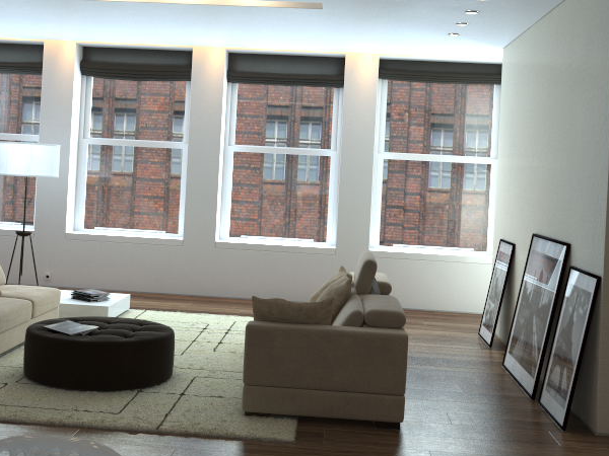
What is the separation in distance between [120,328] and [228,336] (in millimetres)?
1895

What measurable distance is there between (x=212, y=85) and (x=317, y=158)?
1563 mm

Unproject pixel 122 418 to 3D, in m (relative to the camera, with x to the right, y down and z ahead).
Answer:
(-1.09, 1.13, 5.42)

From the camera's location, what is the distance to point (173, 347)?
6.46 m

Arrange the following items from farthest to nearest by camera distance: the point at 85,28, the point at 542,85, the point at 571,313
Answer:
the point at 85,28 → the point at 542,85 → the point at 571,313

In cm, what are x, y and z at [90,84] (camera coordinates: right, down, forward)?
(-269, -180, 1115)

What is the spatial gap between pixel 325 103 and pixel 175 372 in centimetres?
522

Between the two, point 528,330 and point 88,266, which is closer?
point 528,330

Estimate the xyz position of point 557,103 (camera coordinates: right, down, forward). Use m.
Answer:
(1.98, -0.98, 7.08)

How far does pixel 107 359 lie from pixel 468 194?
242 inches

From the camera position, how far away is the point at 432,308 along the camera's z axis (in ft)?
35.4

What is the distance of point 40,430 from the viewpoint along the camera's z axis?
5.15m

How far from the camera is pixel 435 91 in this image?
11000mm

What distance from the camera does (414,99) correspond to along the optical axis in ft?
36.1

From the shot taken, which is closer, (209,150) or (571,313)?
(571,313)

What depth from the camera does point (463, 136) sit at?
36.1ft

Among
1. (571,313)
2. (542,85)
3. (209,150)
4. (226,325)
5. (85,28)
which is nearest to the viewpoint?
(571,313)

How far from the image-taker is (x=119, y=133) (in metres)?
11.2

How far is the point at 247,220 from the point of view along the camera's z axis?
11.1m

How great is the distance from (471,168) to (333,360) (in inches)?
233

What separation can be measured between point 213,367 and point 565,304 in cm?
262

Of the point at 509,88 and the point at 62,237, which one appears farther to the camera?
the point at 62,237

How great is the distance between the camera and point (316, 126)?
36.4 feet
